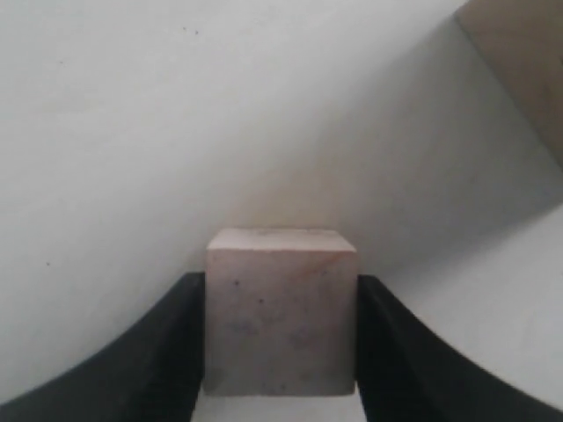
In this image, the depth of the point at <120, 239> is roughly 152mm.
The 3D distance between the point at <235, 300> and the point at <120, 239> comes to 62mm.
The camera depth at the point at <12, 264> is 151mm.
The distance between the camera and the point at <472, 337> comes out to 157mm.
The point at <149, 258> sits 152mm from the camera.
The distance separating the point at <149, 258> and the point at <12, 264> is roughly 47mm.
